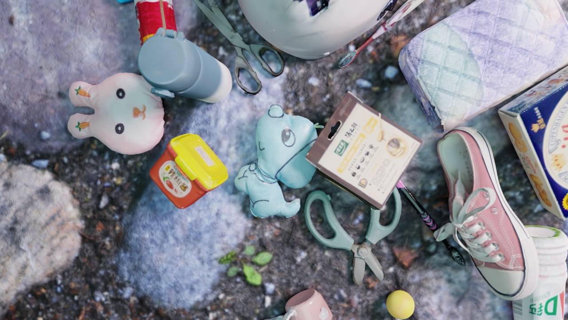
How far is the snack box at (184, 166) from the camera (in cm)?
59.9
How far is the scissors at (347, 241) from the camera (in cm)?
60.9
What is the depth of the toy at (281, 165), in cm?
59.4
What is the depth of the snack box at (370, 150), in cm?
56.7
